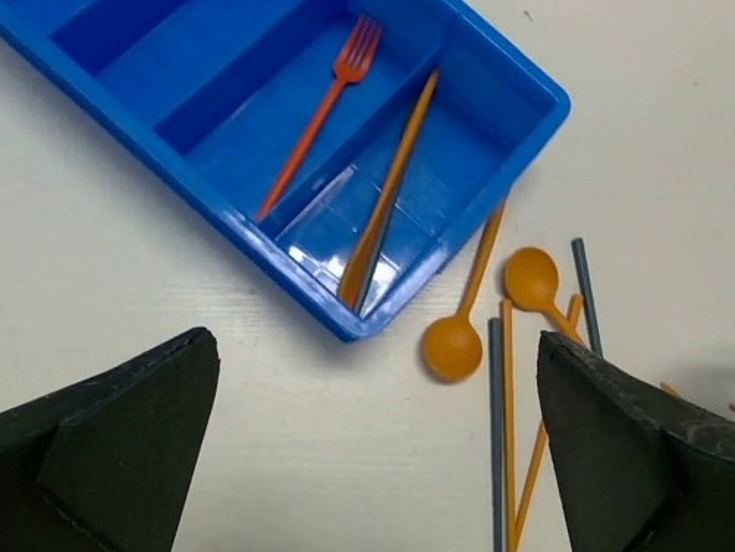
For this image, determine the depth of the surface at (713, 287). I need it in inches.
16.7 in
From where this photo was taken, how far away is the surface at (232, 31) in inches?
16.2 in
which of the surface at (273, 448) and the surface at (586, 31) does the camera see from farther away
The surface at (586, 31)
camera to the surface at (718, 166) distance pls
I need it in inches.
17.6 in
